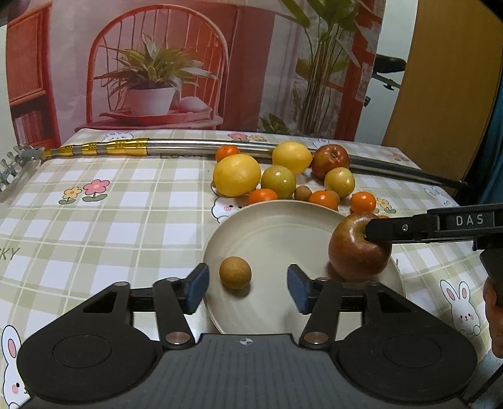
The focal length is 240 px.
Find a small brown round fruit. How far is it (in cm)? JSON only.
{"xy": [235, 272], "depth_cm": 18.6}
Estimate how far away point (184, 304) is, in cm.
8.9
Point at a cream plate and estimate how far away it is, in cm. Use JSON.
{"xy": [267, 230], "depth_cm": 26.1}
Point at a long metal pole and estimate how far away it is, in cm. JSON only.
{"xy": [189, 147], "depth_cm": 38.2}
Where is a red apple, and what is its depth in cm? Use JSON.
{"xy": [358, 252], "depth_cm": 18.5}
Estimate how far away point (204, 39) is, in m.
0.532
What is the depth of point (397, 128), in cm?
64.8
